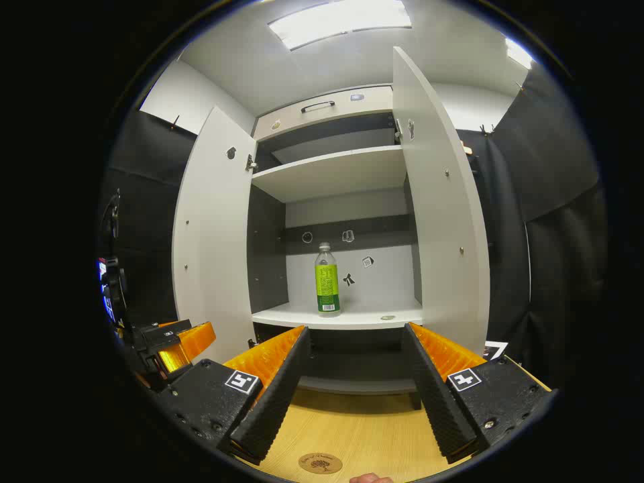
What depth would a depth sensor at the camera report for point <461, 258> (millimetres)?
171
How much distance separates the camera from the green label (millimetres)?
543
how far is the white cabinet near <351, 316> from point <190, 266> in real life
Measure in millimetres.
424
